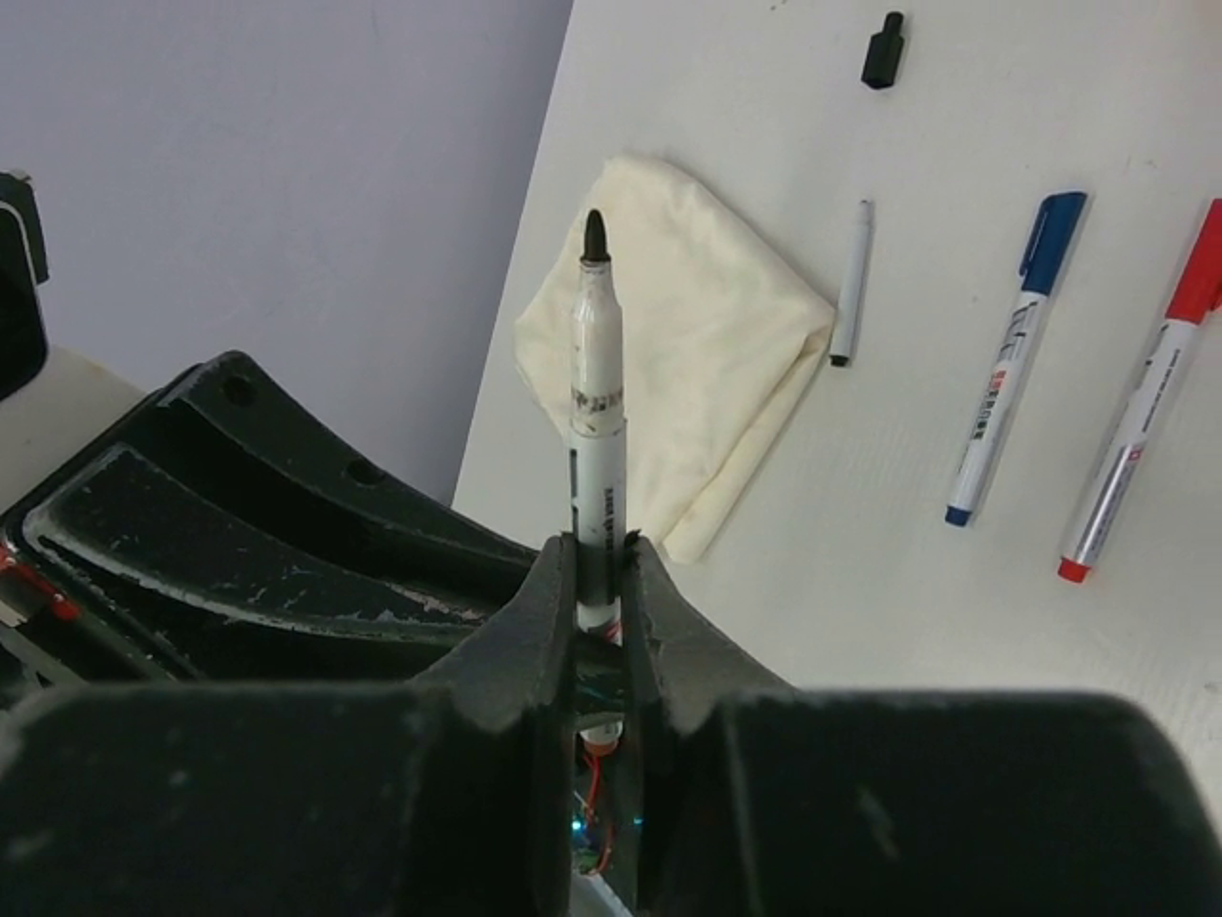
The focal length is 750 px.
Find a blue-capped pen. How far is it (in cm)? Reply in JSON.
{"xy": [1058, 214], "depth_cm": 29.1}
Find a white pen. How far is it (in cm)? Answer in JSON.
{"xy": [854, 276], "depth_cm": 36.7}
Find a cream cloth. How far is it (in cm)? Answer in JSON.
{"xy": [728, 333], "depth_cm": 41.8}
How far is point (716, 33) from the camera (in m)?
0.48
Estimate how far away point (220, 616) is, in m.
0.14
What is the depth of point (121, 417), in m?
0.16
